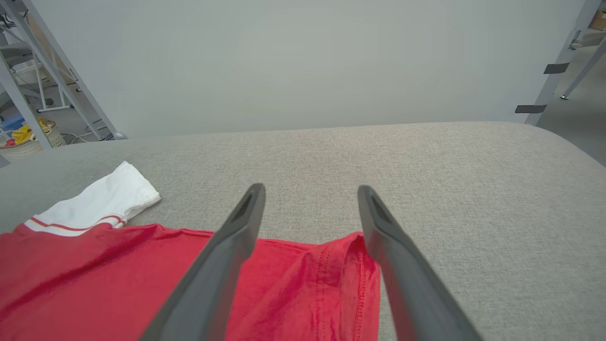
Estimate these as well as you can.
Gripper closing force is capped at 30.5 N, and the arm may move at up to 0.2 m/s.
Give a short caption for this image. Gripper reaching for red fabric
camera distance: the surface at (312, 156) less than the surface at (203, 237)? no
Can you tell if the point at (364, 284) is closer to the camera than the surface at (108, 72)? yes
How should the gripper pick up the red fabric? Pinch a raised fold gently and lift slowly so the fabric doesn't slip or snag.
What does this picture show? Two dark gripper fingers reach over a grey, fabric-like surface where a red garment or cloth lies beside a white cloth with red trim, in front of a pale panel.
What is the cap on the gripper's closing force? The closing force is capped at 30.5 N.
